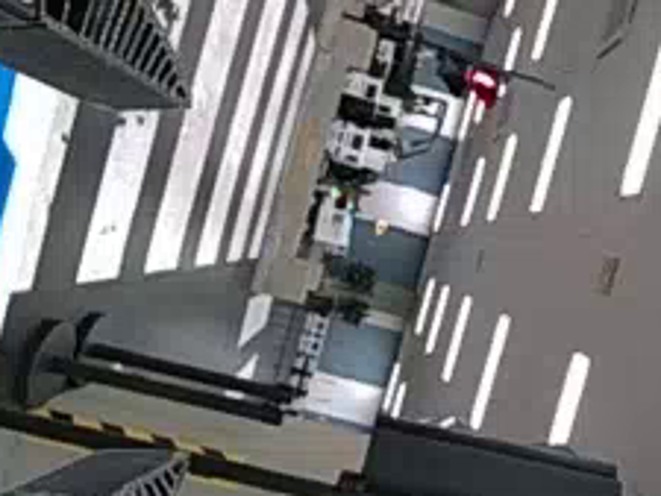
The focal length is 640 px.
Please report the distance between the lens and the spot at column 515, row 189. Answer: Approximately 7512 mm
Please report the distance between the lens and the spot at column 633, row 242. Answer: Approximately 3855 mm
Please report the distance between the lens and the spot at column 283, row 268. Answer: Approximately 7286 mm
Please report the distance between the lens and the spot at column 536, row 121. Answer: Approximately 7420 mm
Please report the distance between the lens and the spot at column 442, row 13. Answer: Approximately 11132 mm
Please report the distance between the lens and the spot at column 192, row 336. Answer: Approximately 4626 mm
